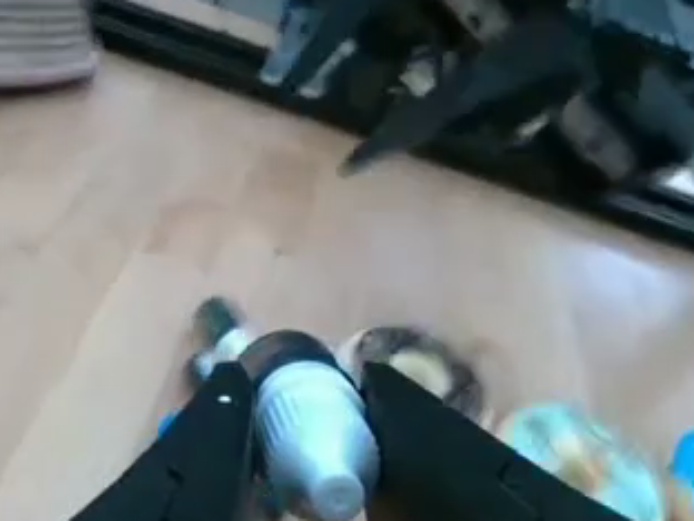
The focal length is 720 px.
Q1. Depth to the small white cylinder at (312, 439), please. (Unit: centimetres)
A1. 8.4 cm

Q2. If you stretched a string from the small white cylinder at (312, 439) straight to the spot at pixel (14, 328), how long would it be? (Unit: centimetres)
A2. 29.1 cm

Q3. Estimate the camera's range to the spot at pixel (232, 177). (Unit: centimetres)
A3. 49.8 cm

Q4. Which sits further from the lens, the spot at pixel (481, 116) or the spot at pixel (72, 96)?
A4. the spot at pixel (72, 96)

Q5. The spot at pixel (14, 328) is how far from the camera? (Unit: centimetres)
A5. 32.9 cm

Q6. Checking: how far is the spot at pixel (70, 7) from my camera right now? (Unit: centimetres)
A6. 48.4 cm

